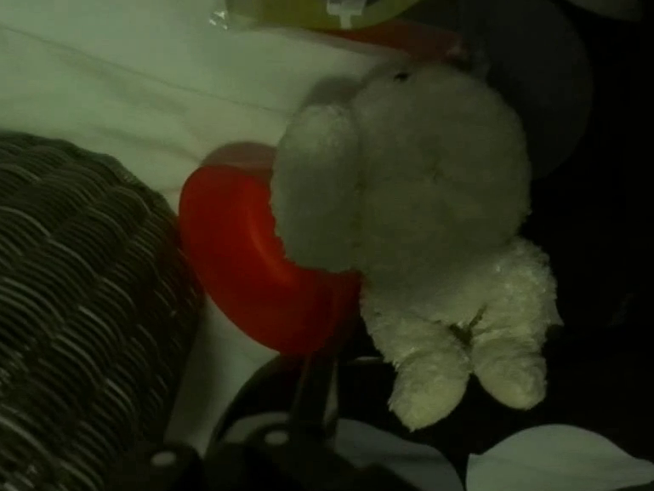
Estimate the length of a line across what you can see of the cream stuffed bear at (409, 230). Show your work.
Physical size ≈ 17.2 cm
Opposite edges: (376, 74), (449, 412)
Size in the image = √((449 − 376)² + (412 − 74)²) = 346 px
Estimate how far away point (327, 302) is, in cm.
35.7
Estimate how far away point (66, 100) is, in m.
0.362
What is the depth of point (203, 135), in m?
0.366
